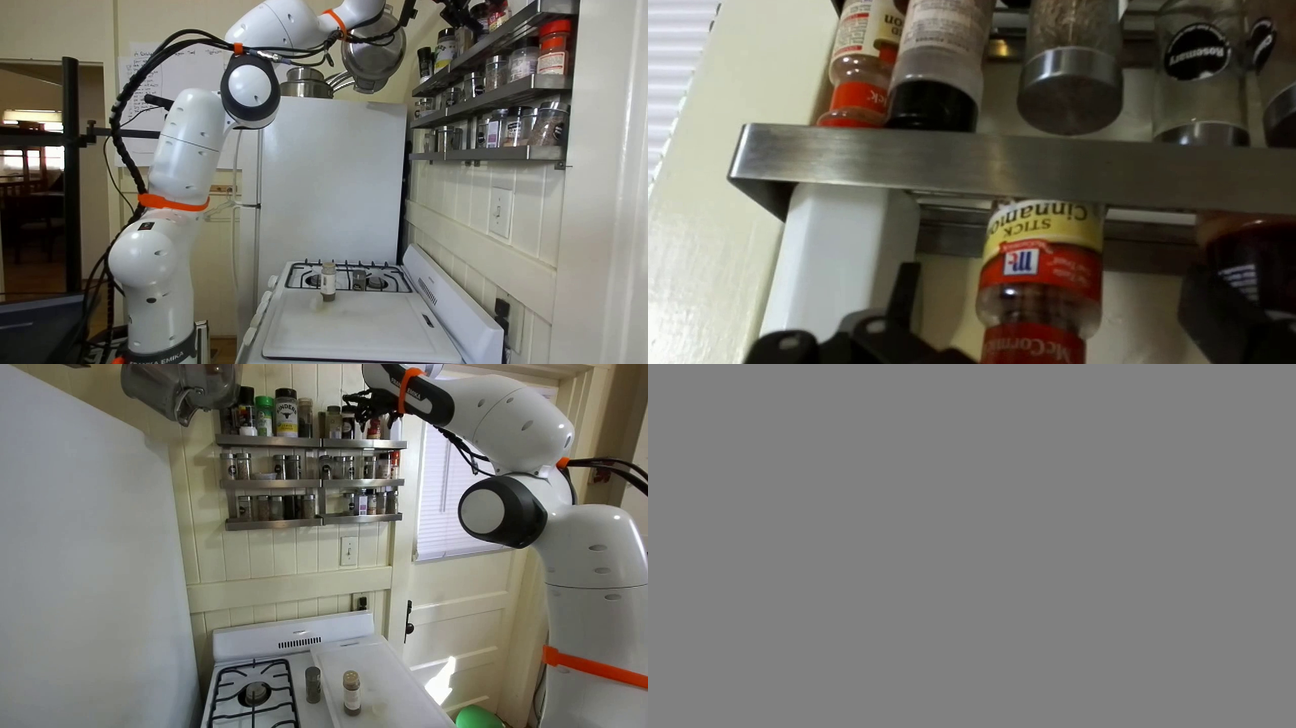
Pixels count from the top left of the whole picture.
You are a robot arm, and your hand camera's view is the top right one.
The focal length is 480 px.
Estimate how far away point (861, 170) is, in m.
0.182
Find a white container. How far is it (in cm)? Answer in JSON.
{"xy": [831, 261], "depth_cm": 19.2}
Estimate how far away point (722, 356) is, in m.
0.224
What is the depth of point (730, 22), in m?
0.299
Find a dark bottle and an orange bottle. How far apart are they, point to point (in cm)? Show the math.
Dark bottle: pixel (1276, 267), depth ≈ 16.7 cm
Orange bottle: pixel (1041, 280), depth ≈ 15.8 cm
Gap across the image ≈ 8.3 cm
Depth gap = 16.7 − 15.8 = 0.9 cm
Total distance = √(gap across the image² + depth gap²) = √(8.3² + 0.9²) = 8.3 cm
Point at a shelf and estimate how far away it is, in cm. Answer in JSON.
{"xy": [982, 166], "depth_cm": 17.7}
